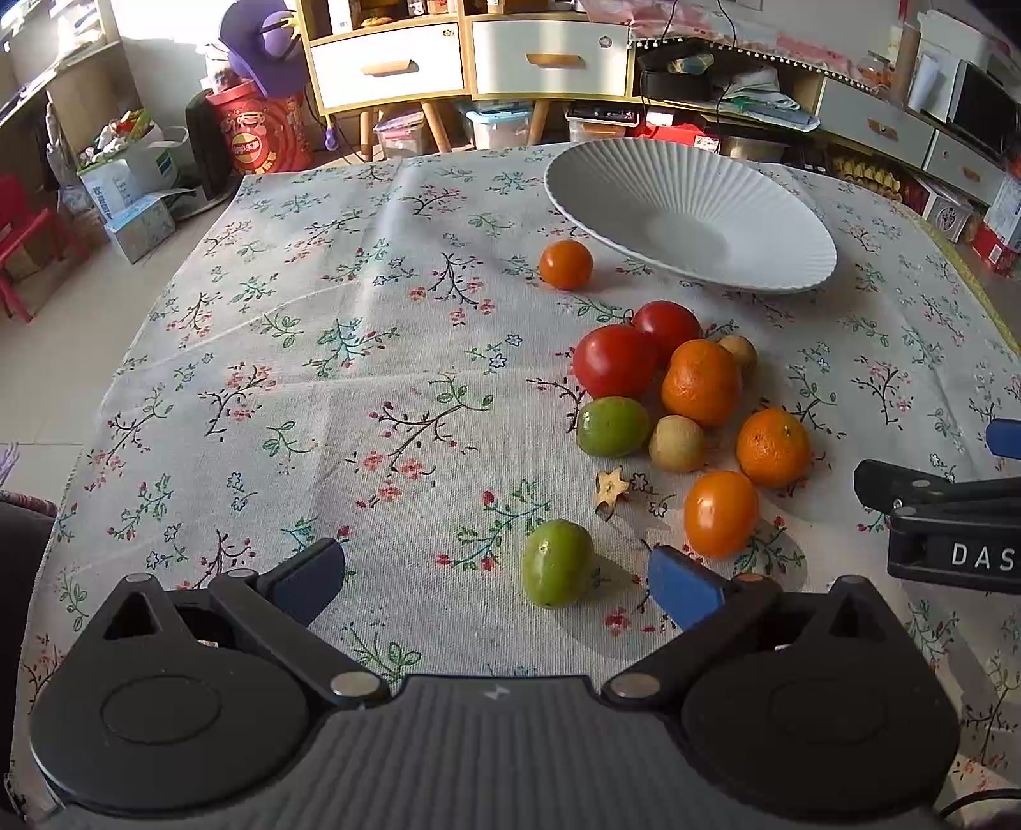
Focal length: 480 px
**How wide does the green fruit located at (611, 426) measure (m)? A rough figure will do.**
about 0.03 metres

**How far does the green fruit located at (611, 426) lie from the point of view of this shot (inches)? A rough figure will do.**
about 8 inches

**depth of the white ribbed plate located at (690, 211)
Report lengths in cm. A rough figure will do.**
about 32 centimetres

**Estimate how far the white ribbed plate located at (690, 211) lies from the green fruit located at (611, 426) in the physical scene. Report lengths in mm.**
about 230 millimetres

